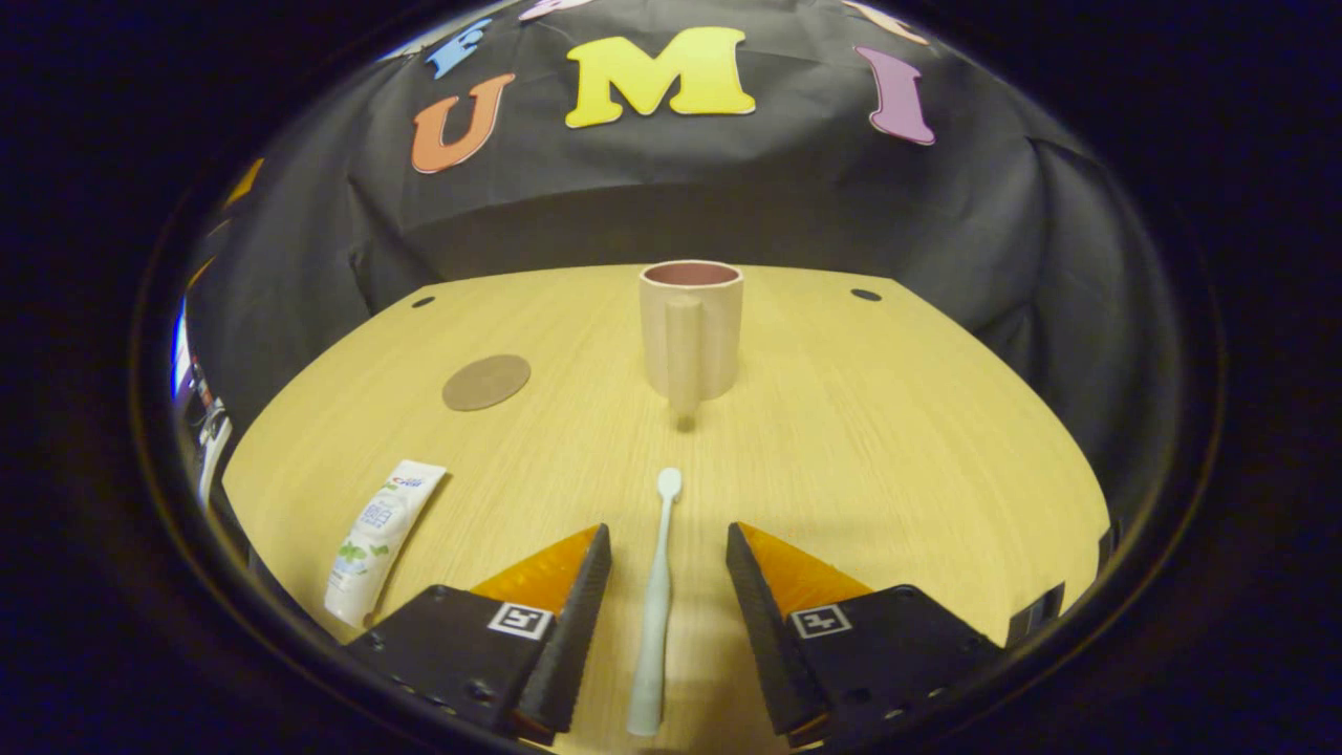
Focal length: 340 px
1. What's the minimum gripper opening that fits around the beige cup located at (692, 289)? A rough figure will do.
0.07 meters
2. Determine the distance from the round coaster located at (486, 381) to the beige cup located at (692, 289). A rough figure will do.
0.22 meters
